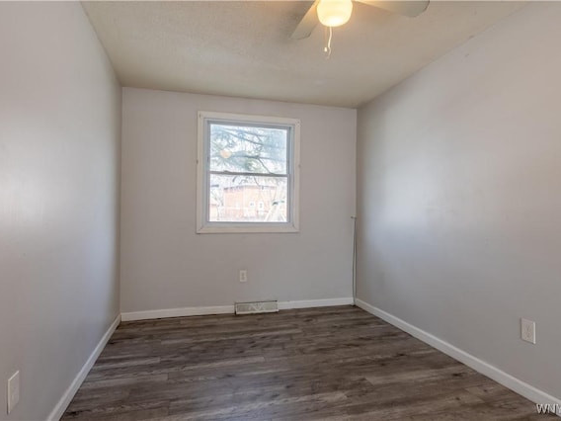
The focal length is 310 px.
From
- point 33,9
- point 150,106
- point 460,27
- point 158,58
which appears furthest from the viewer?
point 150,106

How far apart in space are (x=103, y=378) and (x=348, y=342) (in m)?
1.82

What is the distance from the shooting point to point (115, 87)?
2758 millimetres

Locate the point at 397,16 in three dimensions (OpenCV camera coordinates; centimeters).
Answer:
(74, -123, 194)

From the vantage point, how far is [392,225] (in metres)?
3.06

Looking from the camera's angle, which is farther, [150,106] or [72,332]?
[150,106]

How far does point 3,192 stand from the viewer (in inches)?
43.0

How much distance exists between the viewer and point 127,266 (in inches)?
121

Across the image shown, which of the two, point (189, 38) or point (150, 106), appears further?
point (150, 106)

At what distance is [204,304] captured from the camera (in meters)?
3.27

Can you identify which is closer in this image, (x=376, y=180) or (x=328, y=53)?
(x=328, y=53)

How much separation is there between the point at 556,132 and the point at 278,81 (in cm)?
212

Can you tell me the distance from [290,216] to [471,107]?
2006 mm

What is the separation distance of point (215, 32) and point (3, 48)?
4.40 feet

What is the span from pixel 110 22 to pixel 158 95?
1138 millimetres

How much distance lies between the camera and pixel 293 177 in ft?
11.5

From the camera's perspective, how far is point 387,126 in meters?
3.13

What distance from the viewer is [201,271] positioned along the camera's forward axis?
3.25 meters

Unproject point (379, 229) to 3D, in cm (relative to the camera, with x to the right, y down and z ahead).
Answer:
(105, 21, 326)

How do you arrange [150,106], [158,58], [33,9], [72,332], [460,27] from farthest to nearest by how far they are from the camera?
[150,106] → [158,58] → [460,27] → [72,332] → [33,9]

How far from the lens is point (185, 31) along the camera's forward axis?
210 cm

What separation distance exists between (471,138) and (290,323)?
7.26 ft

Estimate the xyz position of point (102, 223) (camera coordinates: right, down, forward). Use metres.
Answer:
(-1.38, 0.10, 2.36)
